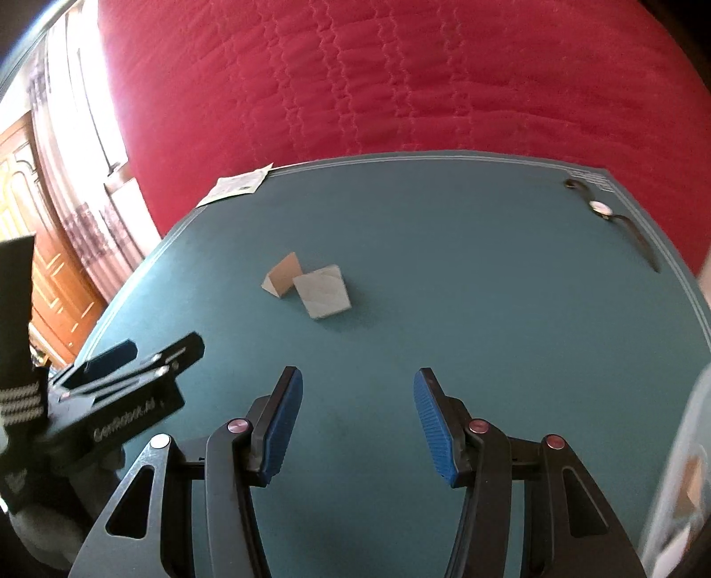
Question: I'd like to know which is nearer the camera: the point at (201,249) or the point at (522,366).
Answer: The point at (522,366)

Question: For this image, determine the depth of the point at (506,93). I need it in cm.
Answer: Approximately 28.9cm

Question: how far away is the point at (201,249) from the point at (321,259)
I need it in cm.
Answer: Approximately 18.9cm

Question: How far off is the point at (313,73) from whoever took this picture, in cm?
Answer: Approximately 34.9cm

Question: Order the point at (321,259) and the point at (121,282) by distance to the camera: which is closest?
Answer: The point at (321,259)

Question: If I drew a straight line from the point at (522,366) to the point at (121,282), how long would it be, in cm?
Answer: Approximately 227.9cm

